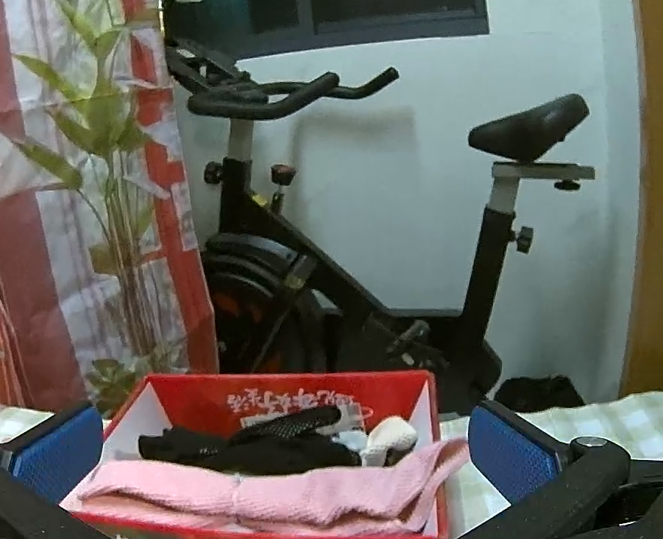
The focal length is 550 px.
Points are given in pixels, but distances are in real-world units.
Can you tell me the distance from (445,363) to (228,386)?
28.05 inches

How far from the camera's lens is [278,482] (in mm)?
420

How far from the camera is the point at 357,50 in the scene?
132.2 centimetres

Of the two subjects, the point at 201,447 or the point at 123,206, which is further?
the point at 123,206

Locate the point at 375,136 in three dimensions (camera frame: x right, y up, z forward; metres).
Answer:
(0.113, 0.329, 1.374)

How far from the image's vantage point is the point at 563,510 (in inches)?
2.74

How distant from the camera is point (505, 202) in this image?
3.405ft

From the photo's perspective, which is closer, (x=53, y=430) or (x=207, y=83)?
(x=53, y=430)

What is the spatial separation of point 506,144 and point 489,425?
938 millimetres

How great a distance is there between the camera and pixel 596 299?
4.257 feet

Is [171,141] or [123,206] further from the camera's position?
[171,141]

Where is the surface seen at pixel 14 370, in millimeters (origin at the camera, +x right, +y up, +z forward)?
(-492, -159, 770)

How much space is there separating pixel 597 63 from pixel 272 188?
2.660 feet

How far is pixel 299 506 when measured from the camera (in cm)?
40.3

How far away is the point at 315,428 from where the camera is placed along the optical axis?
18.29 inches

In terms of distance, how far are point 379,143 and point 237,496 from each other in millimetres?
1099

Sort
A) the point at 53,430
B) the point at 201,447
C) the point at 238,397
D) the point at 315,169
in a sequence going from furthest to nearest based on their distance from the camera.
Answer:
1. the point at 315,169
2. the point at 238,397
3. the point at 201,447
4. the point at 53,430

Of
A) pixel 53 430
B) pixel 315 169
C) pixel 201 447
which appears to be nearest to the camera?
pixel 53 430

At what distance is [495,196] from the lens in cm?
104.2

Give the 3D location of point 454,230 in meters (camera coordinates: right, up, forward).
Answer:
(0.307, 0.096, 1.377)

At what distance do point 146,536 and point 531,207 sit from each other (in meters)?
1.17

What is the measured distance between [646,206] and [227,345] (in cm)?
101.1

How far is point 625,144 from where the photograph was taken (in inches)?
39.45
